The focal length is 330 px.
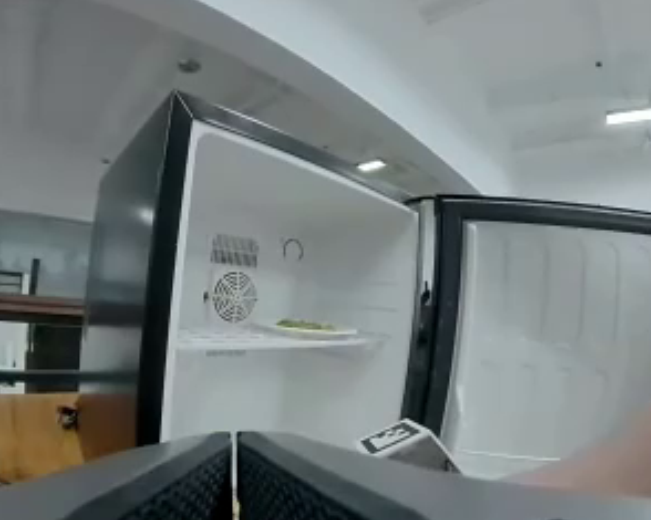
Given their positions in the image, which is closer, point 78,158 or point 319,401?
point 319,401

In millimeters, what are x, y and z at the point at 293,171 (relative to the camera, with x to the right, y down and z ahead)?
(-32, -96, 355)

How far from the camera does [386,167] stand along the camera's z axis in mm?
3850

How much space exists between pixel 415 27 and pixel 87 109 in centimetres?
304.5

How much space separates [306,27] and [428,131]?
116.8 cm

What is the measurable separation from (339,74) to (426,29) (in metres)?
1.25

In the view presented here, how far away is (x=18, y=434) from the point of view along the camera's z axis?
16.78 inches

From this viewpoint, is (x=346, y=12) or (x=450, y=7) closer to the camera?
(x=346, y=12)

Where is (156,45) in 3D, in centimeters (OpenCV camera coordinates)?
(-118.3, -165.3, 204.7)

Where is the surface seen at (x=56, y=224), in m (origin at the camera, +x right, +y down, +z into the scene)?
(-3.468, -0.503, 3.451)

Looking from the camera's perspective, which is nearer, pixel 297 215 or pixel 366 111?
pixel 297 215

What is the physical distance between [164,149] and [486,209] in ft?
1.42

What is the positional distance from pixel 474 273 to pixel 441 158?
2144mm

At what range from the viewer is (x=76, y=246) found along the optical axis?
3.66 m

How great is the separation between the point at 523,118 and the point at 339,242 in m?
4.05

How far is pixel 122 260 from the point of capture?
280 millimetres

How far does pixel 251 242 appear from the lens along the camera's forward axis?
0.54 meters

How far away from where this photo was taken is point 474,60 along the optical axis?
282.1 cm

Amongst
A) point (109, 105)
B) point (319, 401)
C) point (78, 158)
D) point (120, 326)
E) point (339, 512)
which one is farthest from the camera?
point (78, 158)

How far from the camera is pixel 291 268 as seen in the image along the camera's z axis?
1.991ft

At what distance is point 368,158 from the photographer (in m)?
3.95

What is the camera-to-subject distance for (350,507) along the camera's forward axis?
0.06 m

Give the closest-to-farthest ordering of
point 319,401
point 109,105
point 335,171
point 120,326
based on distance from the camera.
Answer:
point 120,326, point 335,171, point 319,401, point 109,105
